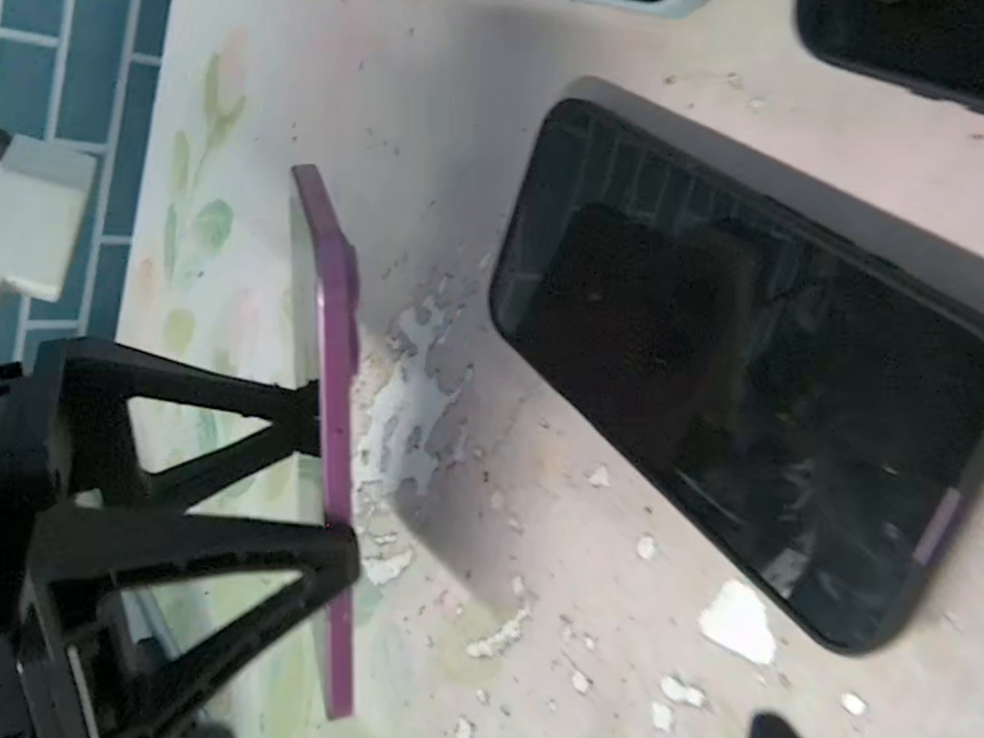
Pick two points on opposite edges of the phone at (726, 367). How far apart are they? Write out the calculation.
Physical size ≈ 7.4 cm
Edge pixels: (660, 491), (807, 220)
Apparent size = √((807 − 660)² + (491 − 220)²) = 308 px
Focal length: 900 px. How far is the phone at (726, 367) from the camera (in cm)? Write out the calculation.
Distance from the camera = focal length × physical size ÷ apparent size = 900 × 7.4 ÷ 308 = 21.6 cm
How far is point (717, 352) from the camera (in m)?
0.223
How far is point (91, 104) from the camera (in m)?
0.614
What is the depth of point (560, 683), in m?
0.272
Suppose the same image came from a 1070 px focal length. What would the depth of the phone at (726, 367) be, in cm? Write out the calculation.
Distance from the camera = focal length × physical size ÷ apparent size = 1070 × 7.4 ÷ 308 = 25.7 cm
